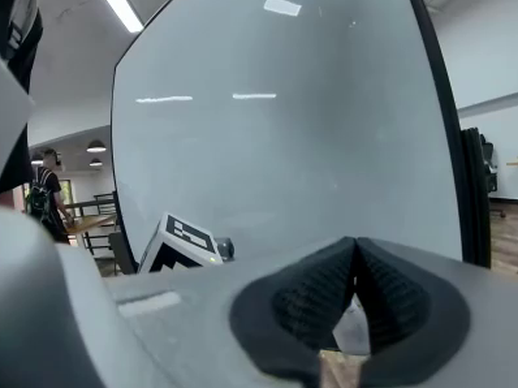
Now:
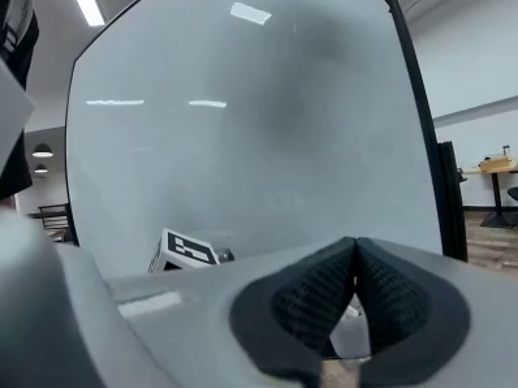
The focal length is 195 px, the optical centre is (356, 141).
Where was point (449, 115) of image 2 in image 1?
[493, 100]
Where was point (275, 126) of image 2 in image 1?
[289, 114]
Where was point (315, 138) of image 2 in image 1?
[327, 125]
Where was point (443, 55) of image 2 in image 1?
[484, 36]
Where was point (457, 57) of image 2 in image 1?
[500, 38]
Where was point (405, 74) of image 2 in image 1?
[422, 52]
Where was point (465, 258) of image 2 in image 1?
[486, 257]
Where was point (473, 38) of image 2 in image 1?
[516, 16]
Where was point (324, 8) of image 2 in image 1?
out of view
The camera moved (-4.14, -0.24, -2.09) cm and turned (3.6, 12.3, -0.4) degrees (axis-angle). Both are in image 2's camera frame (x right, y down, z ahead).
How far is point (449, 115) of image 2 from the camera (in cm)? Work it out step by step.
In image 1: (493, 100)
Lens distortion: too large to triangulate
Estimated depth ≈ 274.8 cm
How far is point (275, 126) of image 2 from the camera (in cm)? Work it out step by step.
In image 1: (289, 114)
Lens distortion: small
With the camera's turn undone = (289, 114) rotated by (-3.6, -12.3, 0.4) degrees = (239, 124)
Shift in x = 239 − 275 = -36 px
Pixels from centre = 239 − 356 = -117 px
Depth = (focal length × move right − pixels from centre × move ahead) / shift = (195 × (-4.14) − (-117) × (-2.09)) / (-36) = (-807.3 − 244.53) / (-36) = -1051.83 / (-36) = 29.2 cm
